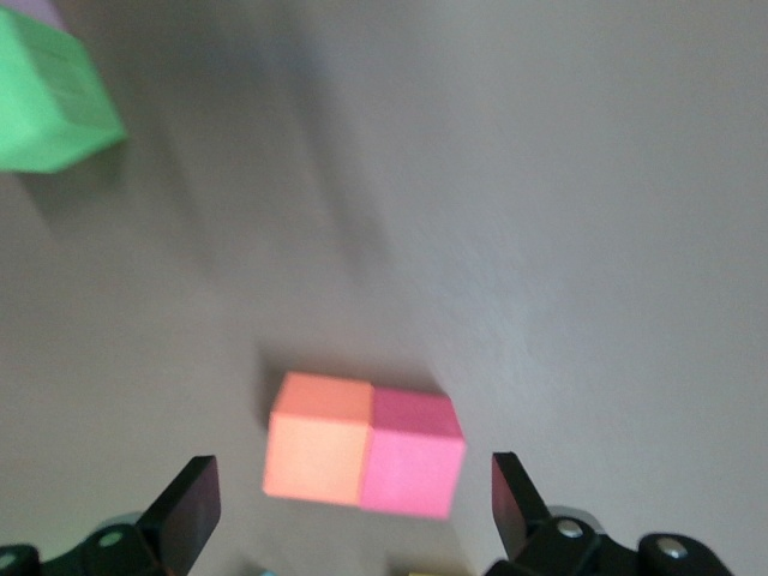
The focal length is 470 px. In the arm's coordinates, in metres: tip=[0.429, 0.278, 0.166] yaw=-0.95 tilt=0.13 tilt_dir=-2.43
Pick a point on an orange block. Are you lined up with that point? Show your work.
Orange block: pixel (317, 438)
Spot straight below the gripper: (365, 315)
Error right in the picture: about -0.031 m
Error up in the picture: about -0.062 m
Picture right, in the arm's axes = (cos(yaw), sin(yaw)) = (cos(-0.95), sin(-0.95)) = (0.582, -0.813)
Picture up, in the arm's axes = (-sin(yaw), cos(yaw)) = (0.813, 0.582)
Move = error right * picture right + error up * picture up = -0.031 * (0.582, -0.813) + (-0.062) * (0.813, 0.582) = (-0.068, -0.011) m
Target = tip + move = (0.429, 0.278) + (-0.068, -0.011) = (0.361, 0.267) m
Length of the move = sqrt((-0.068)^2 + (-0.011)^2) = 0.069 m
Lined up (within 0.02 m)? 0.069 >= 0.02, so no
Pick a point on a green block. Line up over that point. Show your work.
Green block: pixel (51, 95)
Spot straight below the gripper: (365, 315)
Error right in the picture: about -0.161 m
Error up in the picture: about 0.141 m
Picture right, in the arm's axes = (cos(yaw), sin(yaw)) = (cos(-0.95), sin(-0.95)) = (0.582, -0.813)
Picture up, in the arm's axes = (-sin(yaw), cos(yaw)) = (0.813, 0.582)
Move = error right * picture right + error up * picture up = -0.161 * (0.582, -0.813) + 0.141 * (0.813, 0.582) = (0.021, 0.213) m
Target = tip + move = (0.429, 0.278) + (0.021, 0.213) = (0.450, 0.491) m
Length of the move = sqrt(0.021^2 + 0.213^2) = 0.214 m
Lined up before the move (within 0.02 m)? 0.214 >= 0.02, so no
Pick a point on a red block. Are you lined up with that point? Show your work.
Red block: pixel (411, 454)
Spot straight below the gripper: (365, 315)
Error right in the picture: about 0.028 m
Error up in the picture: about -0.075 m
Picture right, in the arm's axes = (cos(yaw), sin(yaw)) = (cos(-0.95), sin(-0.95)) = (0.582, -0.813)
Picture up, in the arm's axes = (-sin(yaw), cos(yaw)) = (0.813, 0.582)
Move = error right * picture right + error up * picture up = 0.028 * (0.582, -0.813) + (-0.075) * (0.813, 0.582) = (-0.045, -0.066) m
Target = tip + move = (0.429, 0.278) + (-0.045, -0.066) = (0.384, 0.212) m
Length of the move = sqrt((-0.045)^2 + (-0.066)^2) = 0.080 m
Lined up (within 0.02 m)? 0.080 >= 0.02, so no
